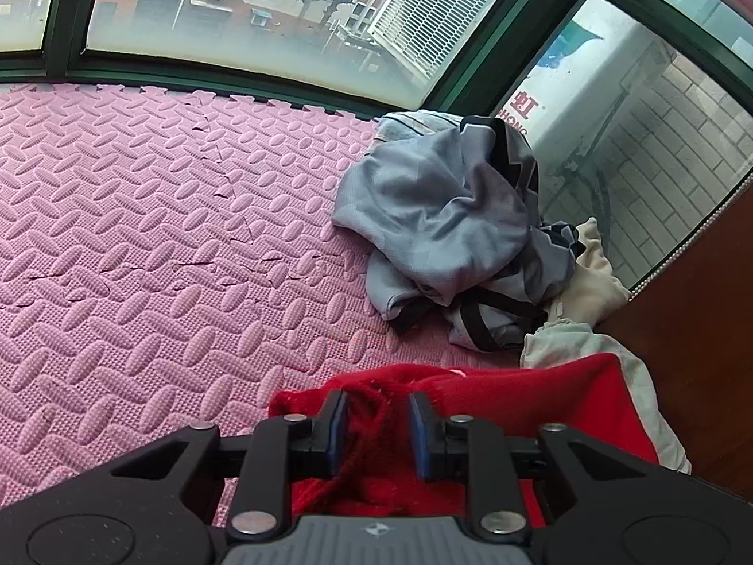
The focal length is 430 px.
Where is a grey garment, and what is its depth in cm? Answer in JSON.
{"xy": [445, 204], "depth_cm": 42.0}
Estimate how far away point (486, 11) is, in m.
0.571
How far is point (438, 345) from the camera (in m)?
0.365
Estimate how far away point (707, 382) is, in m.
0.328
